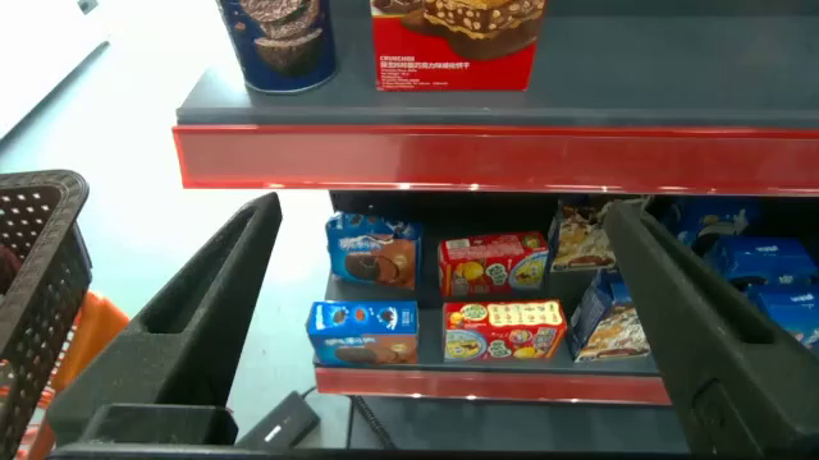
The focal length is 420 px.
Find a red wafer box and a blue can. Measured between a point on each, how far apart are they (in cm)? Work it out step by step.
Red wafer box: at (456, 45), depth ≈ 24.8 cm
Blue can: at (279, 30), depth ≈ 24.6 cm
Offset in the image plane ≈ 10.4 cm
Depth offset = 24.8 − 24.6 = 0.2 cm
Distance = √(offset in the image plane² + depth offset²) = √(10.4² + 0.2²) = 10.4 cm
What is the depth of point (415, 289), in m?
0.649
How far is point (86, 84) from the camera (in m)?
2.053
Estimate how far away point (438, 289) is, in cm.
64.6
